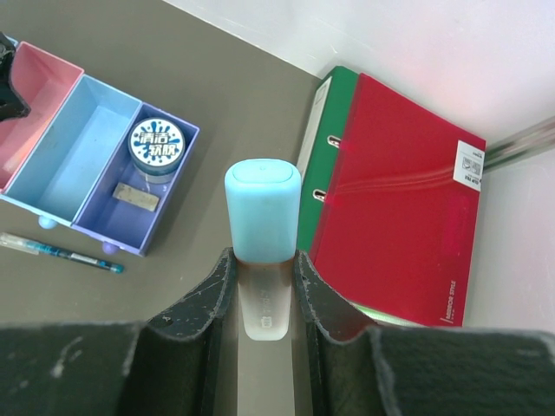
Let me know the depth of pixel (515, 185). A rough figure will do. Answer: about 511 millimeters
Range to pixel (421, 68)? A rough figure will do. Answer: about 469 millimeters
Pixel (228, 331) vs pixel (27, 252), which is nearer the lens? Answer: pixel (228, 331)
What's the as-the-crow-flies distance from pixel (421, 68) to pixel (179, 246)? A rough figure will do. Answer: about 413 millimeters
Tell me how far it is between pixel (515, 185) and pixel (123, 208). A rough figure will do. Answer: about 568 millimeters
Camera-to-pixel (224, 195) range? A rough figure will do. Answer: about 482 millimeters
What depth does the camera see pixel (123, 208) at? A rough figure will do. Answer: about 441 millimeters
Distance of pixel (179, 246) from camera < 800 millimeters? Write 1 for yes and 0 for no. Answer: 1
